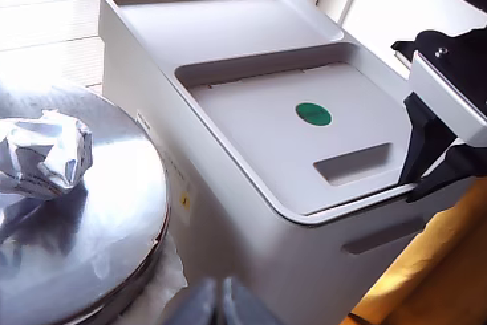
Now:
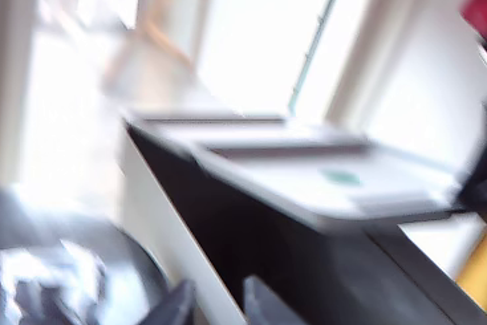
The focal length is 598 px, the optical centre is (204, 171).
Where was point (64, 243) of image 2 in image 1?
[42, 109]
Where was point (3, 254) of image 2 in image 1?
out of view
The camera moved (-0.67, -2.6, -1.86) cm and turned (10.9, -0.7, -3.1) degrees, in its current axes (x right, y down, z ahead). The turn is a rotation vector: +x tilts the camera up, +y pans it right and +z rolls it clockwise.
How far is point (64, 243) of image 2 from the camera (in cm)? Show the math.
Match in image 1: (42, 109)
Lens distortion: small
Corrected for the turn = (42, 109) rotated by (-10.9, 0.7, 3.1) degrees = (51, 215)
Parallax in y = 215 - 243 = -28 px
Pixels from centre = 215 - 171 = 44 px
Depth = (focal length * move down - pixels from centre * move ahead) / parallax = (598 * (-2.6) - 44 * (-1.86)) / (-28) = (-1554.8 - (-81.84)) / (-28) = -1472.96 / (-28) = 52.6 cm
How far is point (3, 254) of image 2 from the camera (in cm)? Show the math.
Match in image 1: out of view, so can't triangulate
Estimated depth ~ 49.7 cm
